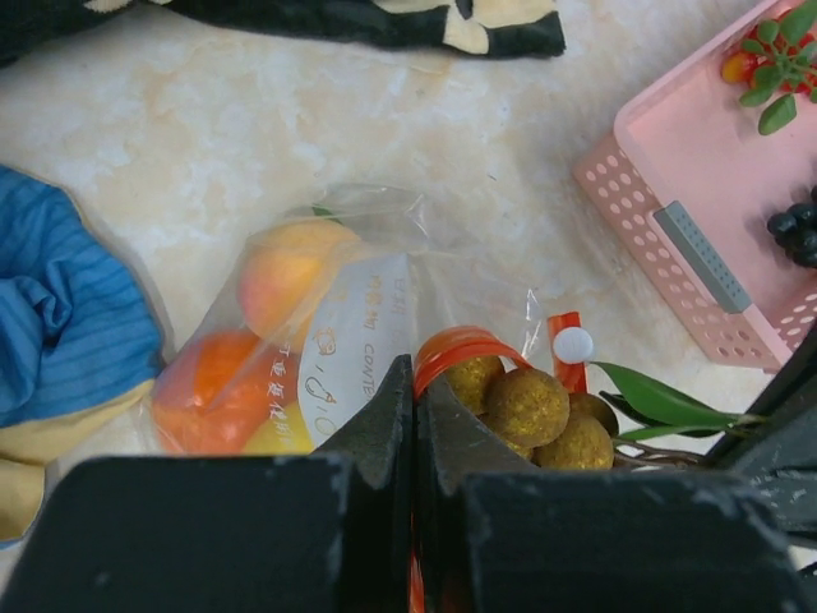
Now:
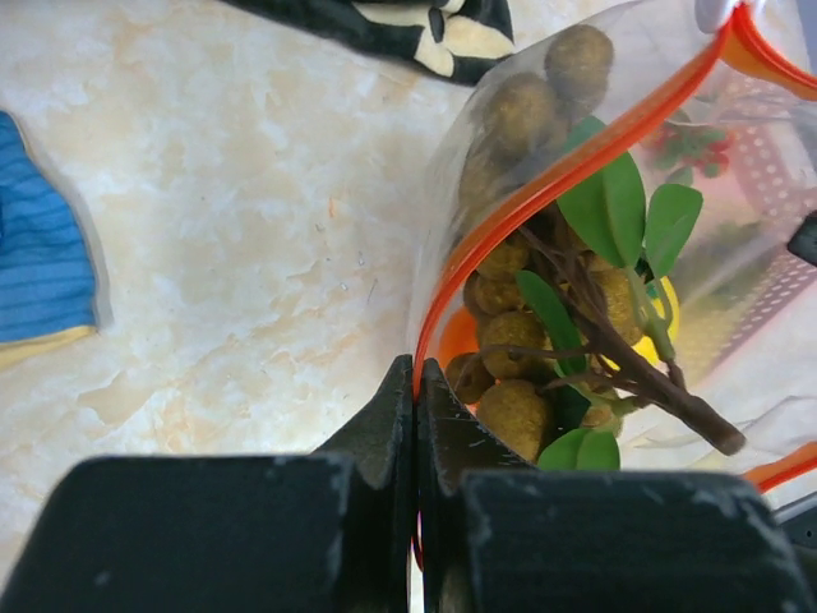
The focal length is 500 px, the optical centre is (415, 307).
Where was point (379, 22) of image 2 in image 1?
[400, 12]
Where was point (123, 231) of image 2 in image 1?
[179, 282]
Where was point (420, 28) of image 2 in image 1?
[445, 8]
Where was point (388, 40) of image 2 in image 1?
[413, 29]
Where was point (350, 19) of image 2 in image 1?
[368, 16]
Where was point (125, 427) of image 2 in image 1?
hidden
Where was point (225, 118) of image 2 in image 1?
[259, 148]
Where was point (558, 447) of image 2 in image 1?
hidden
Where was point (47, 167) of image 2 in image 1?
[103, 232]
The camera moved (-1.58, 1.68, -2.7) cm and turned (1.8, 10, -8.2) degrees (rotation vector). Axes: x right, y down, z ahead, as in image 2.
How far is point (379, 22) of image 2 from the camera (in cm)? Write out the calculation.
Match in image 1: (400, 12)
Lens distortion: small
With the camera's turn undone = (400, 12) rotated by (-1.8, -10, 8.2) degrees = (354, 24)
Parallax in x = 354 − 379 = -25 px
Pixels from centre = 354 − 415 = -61 px
Depth = (focal length × move right − pixels from centre × move ahead) ÷ parallax = (500 × (-1.58) − (-61) × (-2.7)) ÷ (-25) = (-790 − 164.7) ÷ (-25) = -954.7 ÷ (-25) = 38.2 cm
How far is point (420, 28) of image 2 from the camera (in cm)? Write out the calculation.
Match in image 1: (445, 8)
Lens distortion: small
With the camera's turn undone = (445, 8) rotated by (-1.8, -10, 8.2) degrees = (399, 31)
Parallax in x = 399 − 420 = -21 px
Pixels from centre = 399 − 415 = -16 px
Depth = (focal length × move right − pixels from centre × move ahead) ÷ parallax = (500 × (-1.58) − (-16) × (-2.7)) ÷ (-21) = (-790 − 43.2) ÷ (-21) = -833.2 ÷ (-21) = 39.7 cm
